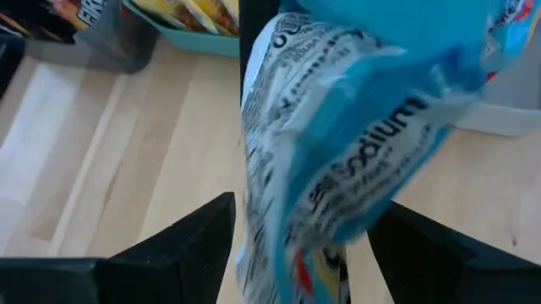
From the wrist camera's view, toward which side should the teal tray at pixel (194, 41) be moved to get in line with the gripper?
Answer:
right
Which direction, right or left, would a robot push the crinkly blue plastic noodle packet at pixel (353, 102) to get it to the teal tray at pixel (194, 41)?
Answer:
left
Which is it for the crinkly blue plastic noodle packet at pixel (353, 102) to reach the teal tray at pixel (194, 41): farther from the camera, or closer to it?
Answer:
farther
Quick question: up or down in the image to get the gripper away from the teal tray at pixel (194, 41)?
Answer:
down
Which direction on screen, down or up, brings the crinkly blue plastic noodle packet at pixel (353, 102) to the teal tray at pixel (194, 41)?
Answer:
up
